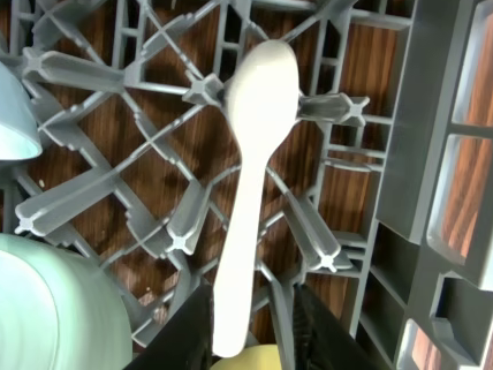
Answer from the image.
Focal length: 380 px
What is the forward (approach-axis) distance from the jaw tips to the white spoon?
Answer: 7.2 centimetres from the fingertips.
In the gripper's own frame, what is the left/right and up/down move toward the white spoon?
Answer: You'd go 0.4 centimetres right and 3.4 centimetres up.
